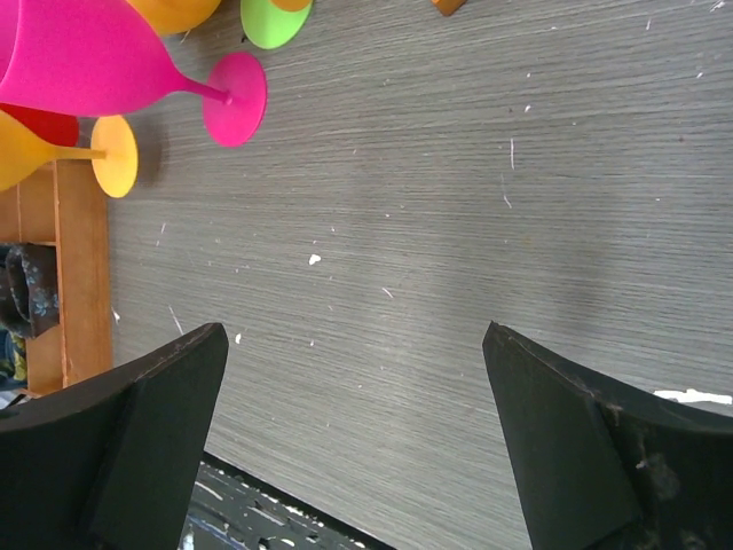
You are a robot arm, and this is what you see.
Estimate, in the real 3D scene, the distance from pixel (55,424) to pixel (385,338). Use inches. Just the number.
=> 9.5
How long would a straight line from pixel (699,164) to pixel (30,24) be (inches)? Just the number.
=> 12.5
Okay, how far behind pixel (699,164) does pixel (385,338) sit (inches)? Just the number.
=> 3.8
